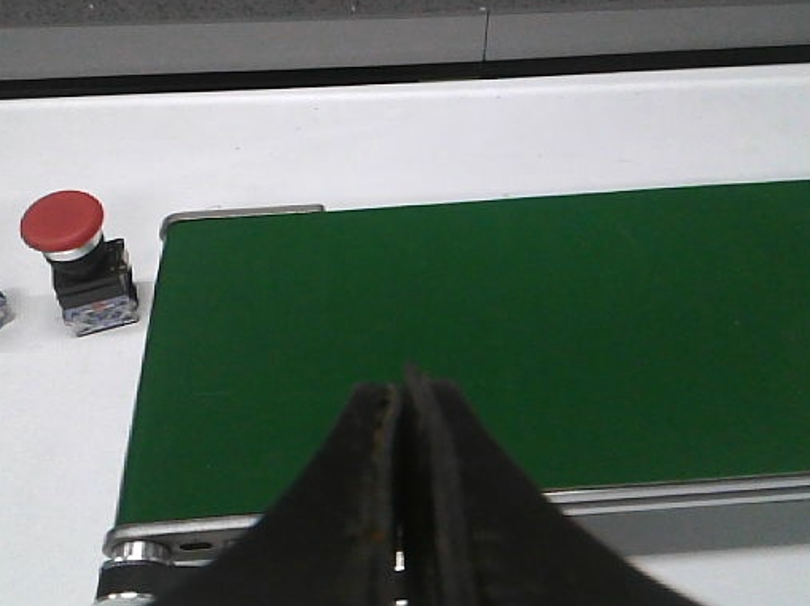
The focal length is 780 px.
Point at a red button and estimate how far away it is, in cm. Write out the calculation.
Pixel: (62, 221)
Endpoints: (21, 221), (102, 221)
Size in pixels = 102 - 21 = 81 px
Real size ≈ 3.8 cm
Depth = focal length · real size / size in pixels = 780 · 3.8 / 81 = 36.6 cm
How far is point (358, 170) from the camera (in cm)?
49.8
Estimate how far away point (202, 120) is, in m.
0.53
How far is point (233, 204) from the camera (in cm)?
48.0
